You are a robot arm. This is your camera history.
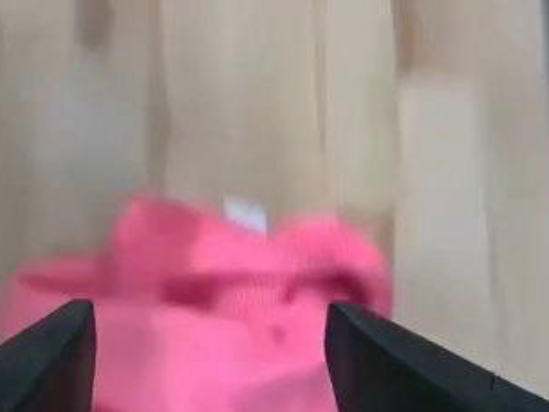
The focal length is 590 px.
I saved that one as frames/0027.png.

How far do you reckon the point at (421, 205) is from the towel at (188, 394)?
The distance is about 0.167 meters.
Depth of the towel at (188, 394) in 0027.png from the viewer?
0.212 meters from the camera.
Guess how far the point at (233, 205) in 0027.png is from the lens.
0.285 meters.
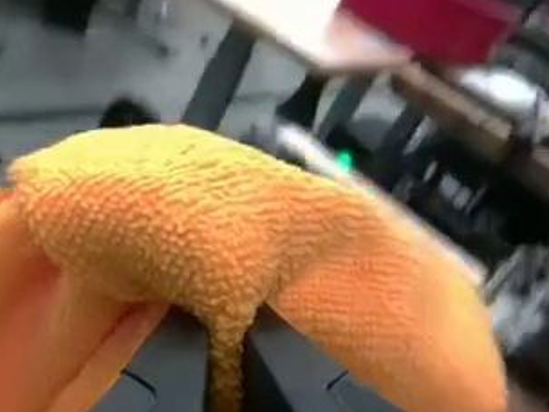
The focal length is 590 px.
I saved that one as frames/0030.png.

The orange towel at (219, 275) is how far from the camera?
Somewhere near 0.091 meters.
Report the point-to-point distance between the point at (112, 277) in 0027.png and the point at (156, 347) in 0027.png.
About 0.038 meters apart.
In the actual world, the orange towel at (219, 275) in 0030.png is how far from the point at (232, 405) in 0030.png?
I get 0.020 meters.
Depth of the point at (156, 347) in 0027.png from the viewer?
About 0.213 meters from the camera.
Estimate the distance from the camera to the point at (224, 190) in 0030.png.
Depth: 0.102 meters.
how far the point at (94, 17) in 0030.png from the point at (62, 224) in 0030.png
Close to 3.947 meters.
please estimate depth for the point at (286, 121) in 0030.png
I'd estimate 3.577 meters.
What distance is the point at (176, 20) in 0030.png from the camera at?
Roughly 4.061 meters.
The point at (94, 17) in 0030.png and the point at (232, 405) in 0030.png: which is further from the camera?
the point at (94, 17) in 0030.png
